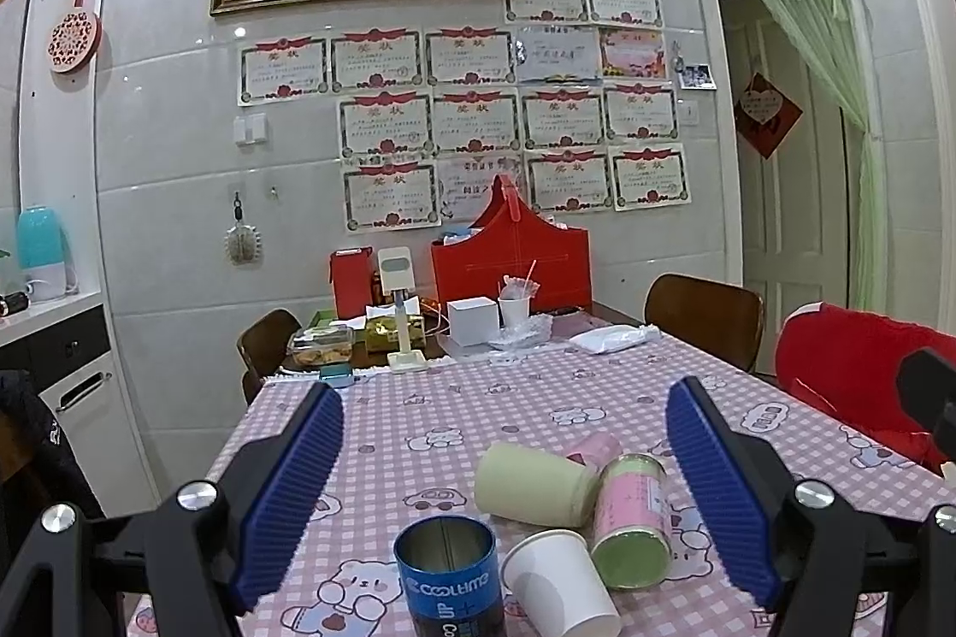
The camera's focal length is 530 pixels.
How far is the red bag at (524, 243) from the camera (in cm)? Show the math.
Physical size ≈ 42.5 cm
Endpoints: (430, 245), (589, 242)
Size in the image = √((589 − 430)² + (245 − 242)²) = 159 px
Distance from the camera = focal length × physical size / size in the image = 530 × 42.5 / 159 = 141.7 cm
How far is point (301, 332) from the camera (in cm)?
111.0
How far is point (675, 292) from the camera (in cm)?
129.0
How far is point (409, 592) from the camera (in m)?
0.283
